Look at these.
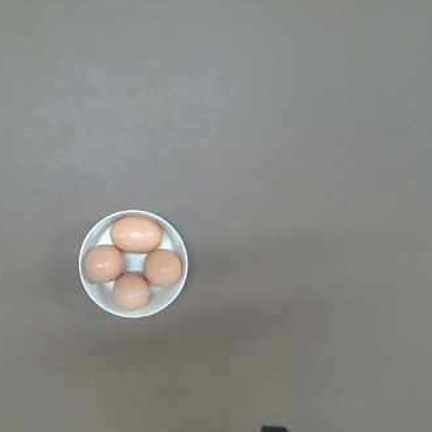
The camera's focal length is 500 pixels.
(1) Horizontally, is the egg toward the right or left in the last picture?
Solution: left
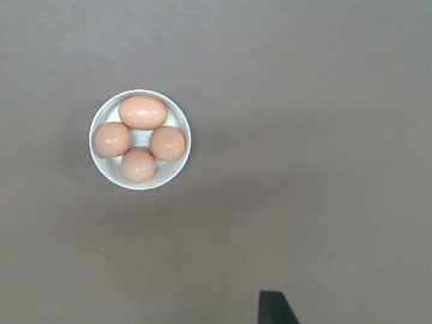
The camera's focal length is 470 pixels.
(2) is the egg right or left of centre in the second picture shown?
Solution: left
